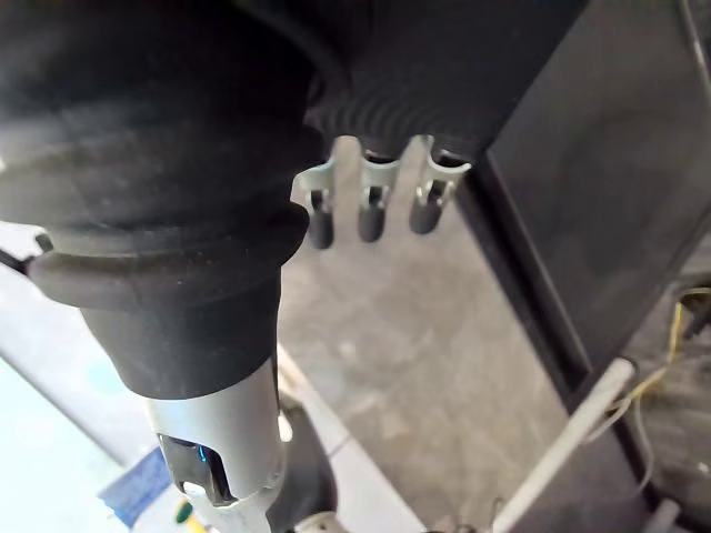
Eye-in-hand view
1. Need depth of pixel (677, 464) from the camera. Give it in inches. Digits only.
38.7
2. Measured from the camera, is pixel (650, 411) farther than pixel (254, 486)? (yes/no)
Yes.
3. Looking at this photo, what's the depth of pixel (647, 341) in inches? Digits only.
31.3
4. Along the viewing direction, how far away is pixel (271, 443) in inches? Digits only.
3.4
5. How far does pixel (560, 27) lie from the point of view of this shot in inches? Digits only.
2.7
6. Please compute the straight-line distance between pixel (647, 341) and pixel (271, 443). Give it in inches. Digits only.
40.7
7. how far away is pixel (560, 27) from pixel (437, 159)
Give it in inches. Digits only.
3.1
